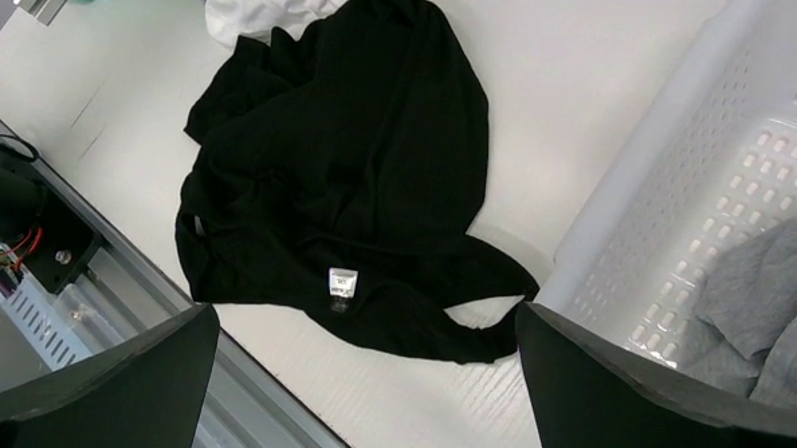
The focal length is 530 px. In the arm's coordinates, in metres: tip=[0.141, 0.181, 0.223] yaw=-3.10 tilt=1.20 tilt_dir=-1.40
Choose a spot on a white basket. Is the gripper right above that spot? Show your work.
White basket: at (703, 176)
Going straight down, the gripper lands at: (472, 374)
Gap right in the picture ≈ 0.147 m
Gap up in the picture ≈ 0.109 m
Picture right, in the arm's axes = (cos(yaw), sin(yaw)) = (cos(-3.10), sin(-3.10)) = (-0.999, -0.042)
Picture up, in the arm's axes = (-sin(yaw), cos(yaw)) = (0.042, -0.999)
Move = gap right × picture right + gap up × picture up = 0.147 × (-0.999, -0.042) + 0.109 × (0.042, -0.999) = (-0.142, -0.115) m
New position = tip + move = (0.141, 0.181) + (-0.142, -0.115) = (-0.001, 0.066) m
Distance to move = √((-0.142)² + (-0.115)²) = 0.183 m
Lined up (within 0.02 m)? 0.183 ≥ 0.02, so no
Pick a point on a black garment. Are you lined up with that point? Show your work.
Black garment: at (342, 136)
Going straight down, the gripper lands at: (472, 374)
Gap right in the picture ≈ -0.074 m
Gap up in the picture ≈ 0.162 m
Picture right, in the arm's axes = (cos(yaw), sin(yaw)) = (cos(-3.10), sin(-3.10)) = (-0.999, -0.042)
Picture up, in the arm's axes = (-sin(yaw), cos(yaw)) = (0.042, -0.999)
Move = gap right × picture right + gap up × picture up = -0.074 × (-0.999, -0.042) + 0.162 × (0.042, -0.999) = (0.081, -0.159) m
New position = tip + move = (0.141, 0.181) + (0.081, -0.159) = (0.222, 0.022) m
Distance to move = √(0.081² + (-0.159)²) = 0.178 m
Lined up (within 0.02 m)? 0.178 ≥ 0.02, so no
